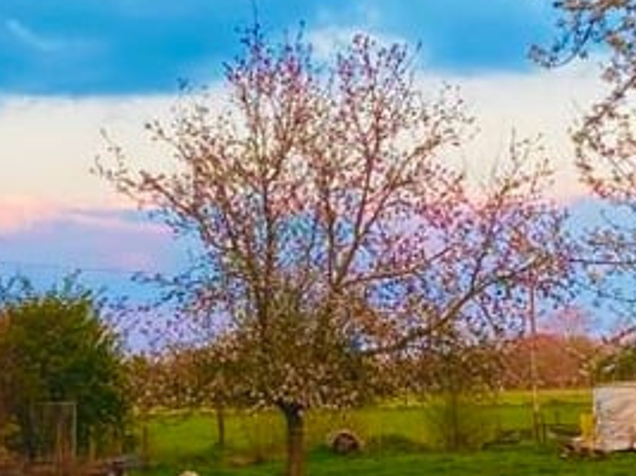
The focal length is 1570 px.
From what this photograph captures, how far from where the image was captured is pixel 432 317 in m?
21.1

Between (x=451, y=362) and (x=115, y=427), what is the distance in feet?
32.8

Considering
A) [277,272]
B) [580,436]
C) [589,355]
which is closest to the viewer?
[589,355]

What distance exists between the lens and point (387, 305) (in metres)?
21.1

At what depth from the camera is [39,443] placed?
2699 cm

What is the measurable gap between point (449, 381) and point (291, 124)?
13.4ft

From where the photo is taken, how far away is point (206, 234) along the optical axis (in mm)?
21048

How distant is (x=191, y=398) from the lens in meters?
20.8

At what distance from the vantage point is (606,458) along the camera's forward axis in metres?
36.3

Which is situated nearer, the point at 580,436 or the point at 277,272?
the point at 277,272

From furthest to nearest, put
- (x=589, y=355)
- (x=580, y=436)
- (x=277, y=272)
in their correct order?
(x=580, y=436) → (x=277, y=272) → (x=589, y=355)

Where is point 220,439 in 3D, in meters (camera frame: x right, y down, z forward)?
(-2.40, 4.94, 38.58)

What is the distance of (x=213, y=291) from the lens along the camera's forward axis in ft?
68.2

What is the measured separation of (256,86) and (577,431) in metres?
24.9

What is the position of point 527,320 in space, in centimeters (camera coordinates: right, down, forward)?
(288, 113, 2156)

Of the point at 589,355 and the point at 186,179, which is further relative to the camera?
the point at 186,179

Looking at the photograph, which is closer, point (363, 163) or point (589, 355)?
point (589, 355)

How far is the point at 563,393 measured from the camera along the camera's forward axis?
68045 mm

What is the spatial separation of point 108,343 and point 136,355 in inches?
193

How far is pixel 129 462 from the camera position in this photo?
28.8 m

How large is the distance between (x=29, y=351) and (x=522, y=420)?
26157mm

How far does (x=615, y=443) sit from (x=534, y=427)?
532cm

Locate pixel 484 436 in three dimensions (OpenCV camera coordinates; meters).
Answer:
(4.40, 5.25, 41.44)
